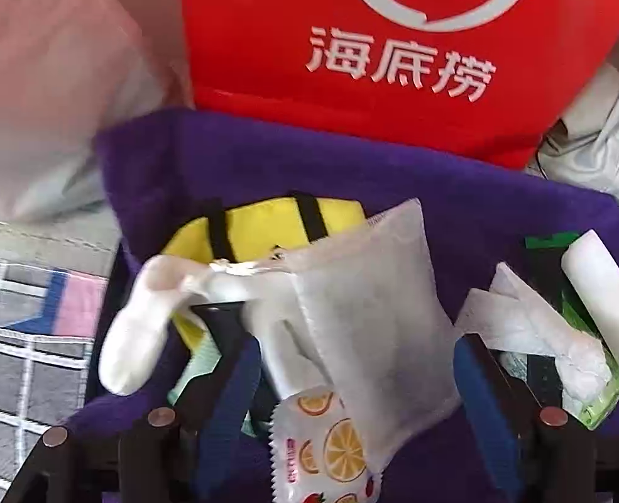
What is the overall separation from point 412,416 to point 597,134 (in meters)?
0.237

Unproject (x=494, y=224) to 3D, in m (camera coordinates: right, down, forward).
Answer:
(0.121, -0.018, 0.233)

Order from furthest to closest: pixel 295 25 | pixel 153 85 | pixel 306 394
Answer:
1. pixel 153 85
2. pixel 295 25
3. pixel 306 394

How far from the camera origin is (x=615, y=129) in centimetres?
20.3

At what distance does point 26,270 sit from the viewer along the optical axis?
7.40 inches

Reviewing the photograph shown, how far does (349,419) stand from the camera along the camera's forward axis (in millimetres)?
146

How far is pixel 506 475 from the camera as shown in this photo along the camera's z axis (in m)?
0.064

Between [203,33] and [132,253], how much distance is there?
0.366 ft

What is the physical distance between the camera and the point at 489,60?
162 millimetres

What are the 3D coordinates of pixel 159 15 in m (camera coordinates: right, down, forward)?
(-0.105, -0.154, 0.209)

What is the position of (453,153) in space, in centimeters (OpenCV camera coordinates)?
(8.9, -6.2, 22.4)

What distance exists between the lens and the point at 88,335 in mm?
180

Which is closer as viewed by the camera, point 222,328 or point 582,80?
point 222,328

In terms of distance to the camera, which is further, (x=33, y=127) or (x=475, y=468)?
(x=475, y=468)

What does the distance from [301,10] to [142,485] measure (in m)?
0.181

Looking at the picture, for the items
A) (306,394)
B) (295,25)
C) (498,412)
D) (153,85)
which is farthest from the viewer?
(153,85)

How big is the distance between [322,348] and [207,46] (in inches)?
6.13

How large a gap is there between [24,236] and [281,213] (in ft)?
0.554

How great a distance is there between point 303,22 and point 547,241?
0.210 m

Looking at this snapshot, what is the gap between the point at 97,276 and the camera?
0.644ft

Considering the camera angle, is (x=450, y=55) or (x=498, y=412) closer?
(x=498, y=412)

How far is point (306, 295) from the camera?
14.2 centimetres

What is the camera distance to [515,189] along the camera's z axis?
0.225m
